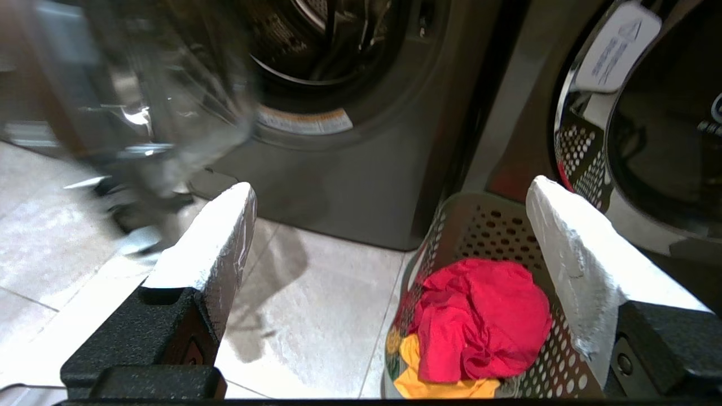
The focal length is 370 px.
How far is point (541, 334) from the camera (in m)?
0.631
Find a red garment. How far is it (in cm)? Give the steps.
Position in the image: (482, 317)
Edges: (474, 258), (484, 377)
Size in the image = sqrt((484 - 474)^2 + (377 - 258)^2) = 119 px
Actual size: about 22.5 cm
Distance = focal length * actual size / size in the image = 370 * 22.5 / 119 = 70.0 cm
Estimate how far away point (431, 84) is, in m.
0.563
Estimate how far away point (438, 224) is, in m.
0.637
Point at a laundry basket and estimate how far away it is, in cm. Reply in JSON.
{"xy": [480, 227], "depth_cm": 70.2}
